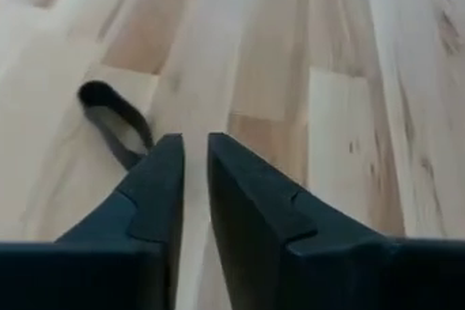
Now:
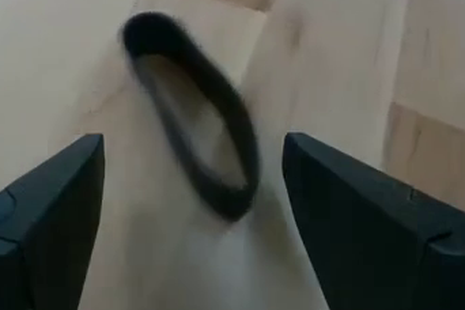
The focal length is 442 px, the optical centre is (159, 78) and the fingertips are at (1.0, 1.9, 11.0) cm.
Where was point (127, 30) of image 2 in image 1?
[81, 91]
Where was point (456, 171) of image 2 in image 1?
[262, 141]
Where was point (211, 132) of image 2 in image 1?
[133, 140]
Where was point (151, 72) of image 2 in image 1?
[97, 115]
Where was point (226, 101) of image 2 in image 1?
[140, 124]
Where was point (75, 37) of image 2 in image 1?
[49, 103]
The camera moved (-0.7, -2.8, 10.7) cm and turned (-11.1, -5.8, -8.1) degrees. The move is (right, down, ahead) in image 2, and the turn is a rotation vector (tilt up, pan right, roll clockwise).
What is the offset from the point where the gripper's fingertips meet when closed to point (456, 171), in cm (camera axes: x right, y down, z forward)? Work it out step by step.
In image 1: (262, 141)
Lens distortion: small
Without the rotation = (262, 141) rotated by (11.1, 5.8, 8.1) degrees = (305, 73)
Disparity in x = 305 - 456 = -151 px
Pixels from centre = 305 - 159 = 146 px
Depth = (focal length * move right - pixels from centre * move ahead) / disparity = (442 * (-0.7) - 146 * 10.7) / (-151) = (-309.4 - 1562.2) / (-151) = -1871.6 / (-151) = 12.4 cm
Right of the camera = (x - centre x) * depth / focal length = (456 - 159) * 12.4 / 442 = 8.3 cm
Down from the camera = (y - centre y) * depth / focal length = (171 - 78) * 12.4 / 442 = 2.6 cm
From the fingertips = (right, down, depth) - fingertips = (8.3, 2.6, 12.4) - (1.0, 1.9, 11.0) = (7.3, 0.7, 1.4) cm
Between the fingers? no
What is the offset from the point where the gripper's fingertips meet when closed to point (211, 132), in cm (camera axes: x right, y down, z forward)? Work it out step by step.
In image 1: (133, 140)
Lens distortion: small
Without the rotation = (133, 140) rotated by (11.1, 5.8, 8.1) degrees = (175, 53)
Disparity in y = 53 - 132 = -79 px
Pixels from centre = 53 - 78 = -25 px
Depth = (focal length * move down - pixels from centre * move ahead) / disparity = (442 * (-2.8) - (-25) * 10.7) / (-79) = (-1237.6 - (-267.5)) / (-79) = -970.1 / (-79) = 12.3 cm
Right of the camera = (x - centre x) * depth / focal length = (211 - 159) * 12.3 / 442 = 1.4 cm
Down from the camera = (y - centre y) * depth / focal length = (132 - 78) * 12.3 / 442 = 1.5 cm
From the fingertips = (right, down, depth) - fingertips = (1.4, 1.5, 12.3) - (1.0, 1.9, 11.0) = (0.4, -0.4, 1.3) cm
Between the fingers? maybe
